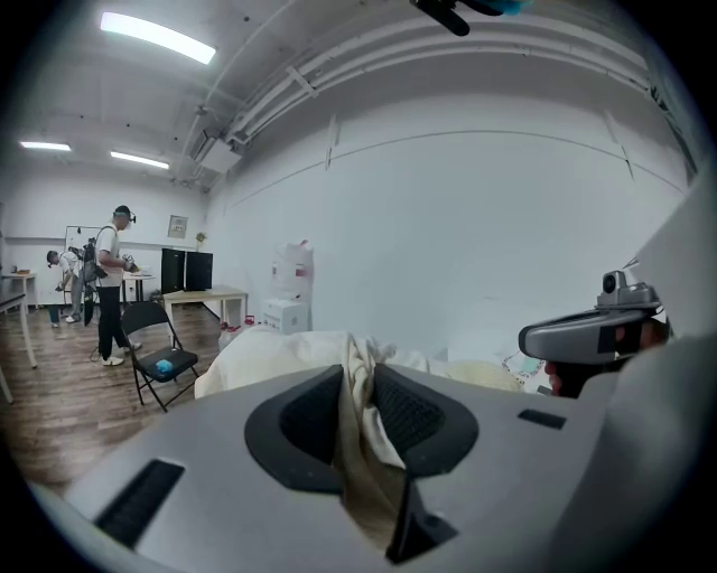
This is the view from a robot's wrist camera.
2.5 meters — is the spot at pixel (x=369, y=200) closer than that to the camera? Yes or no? yes
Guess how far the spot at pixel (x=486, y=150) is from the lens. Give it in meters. about 0.762 meters
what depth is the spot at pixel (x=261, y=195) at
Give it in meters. about 1.895 meters
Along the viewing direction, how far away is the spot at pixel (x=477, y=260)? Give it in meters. about 0.848 meters
